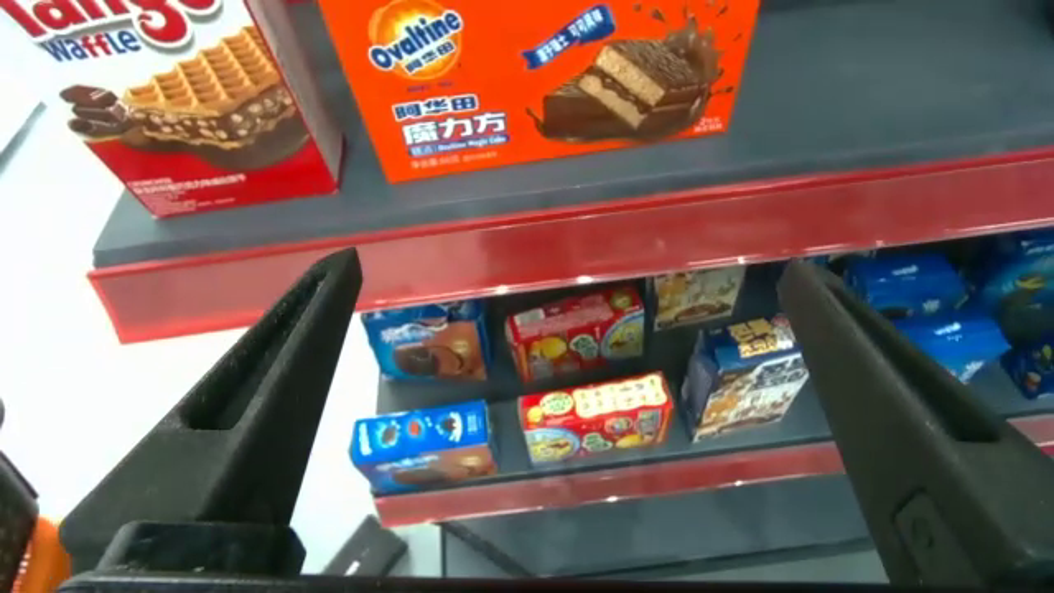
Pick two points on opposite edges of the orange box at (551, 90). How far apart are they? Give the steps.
Real size ≈ 16.4 cm
Opposite edges: (353, 90), (736, 90)
Size in the image = 736 − 353 = 383 px
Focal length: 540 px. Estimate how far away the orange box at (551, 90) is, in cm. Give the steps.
Depth = focal length × real size ÷ size in the image = 540 × 16.4 ÷ 383 = 23.1 cm
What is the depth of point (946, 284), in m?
0.531
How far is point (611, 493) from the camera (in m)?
0.574
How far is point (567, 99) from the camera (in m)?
0.229
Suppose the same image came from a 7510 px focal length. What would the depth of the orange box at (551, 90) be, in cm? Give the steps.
Depth = focal length × real size ÷ size in the image = 7510 × 16.4 ÷ 383 = 321.6 cm
